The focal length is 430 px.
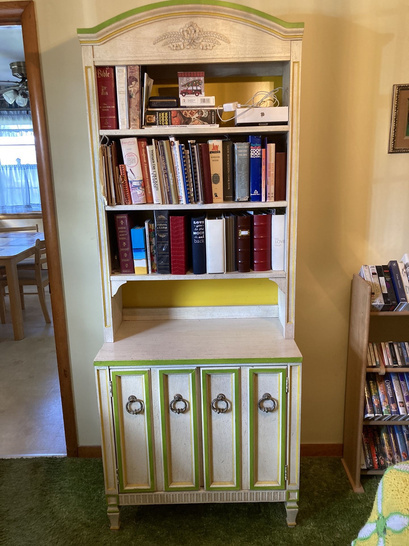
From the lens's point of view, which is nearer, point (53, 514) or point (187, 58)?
point (187, 58)

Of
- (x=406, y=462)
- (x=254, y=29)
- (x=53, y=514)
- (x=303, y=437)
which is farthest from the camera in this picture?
(x=303, y=437)

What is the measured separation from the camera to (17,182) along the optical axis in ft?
21.1

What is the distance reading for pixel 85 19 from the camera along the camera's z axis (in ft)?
6.21

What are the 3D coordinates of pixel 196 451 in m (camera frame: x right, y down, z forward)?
(-0.03, 0.75, 1.78)

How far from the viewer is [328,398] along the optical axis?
2.24m

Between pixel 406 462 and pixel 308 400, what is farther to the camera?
pixel 308 400

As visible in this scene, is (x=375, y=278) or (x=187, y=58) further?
(x=375, y=278)

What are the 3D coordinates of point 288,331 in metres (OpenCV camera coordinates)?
(0.36, 0.25, 1.85)

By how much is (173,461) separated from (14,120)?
5.96 meters

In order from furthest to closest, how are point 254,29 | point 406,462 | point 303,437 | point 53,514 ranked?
point 303,437
point 53,514
point 254,29
point 406,462

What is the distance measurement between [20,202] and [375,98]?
5.79 meters

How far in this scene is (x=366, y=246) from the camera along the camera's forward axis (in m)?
2.08

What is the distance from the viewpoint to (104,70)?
5.43 feet

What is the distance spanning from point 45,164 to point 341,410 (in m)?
1.94

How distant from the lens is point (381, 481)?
1182 mm

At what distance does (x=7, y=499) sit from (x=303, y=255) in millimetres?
1842

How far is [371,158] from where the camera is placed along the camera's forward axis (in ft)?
6.53

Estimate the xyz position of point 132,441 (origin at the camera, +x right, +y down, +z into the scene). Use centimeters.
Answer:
(-30, 70, 178)

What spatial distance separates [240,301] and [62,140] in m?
1.14

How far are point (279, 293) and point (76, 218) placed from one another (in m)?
1.05

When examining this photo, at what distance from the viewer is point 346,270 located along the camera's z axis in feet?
6.91

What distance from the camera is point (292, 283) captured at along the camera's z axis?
1.82 meters
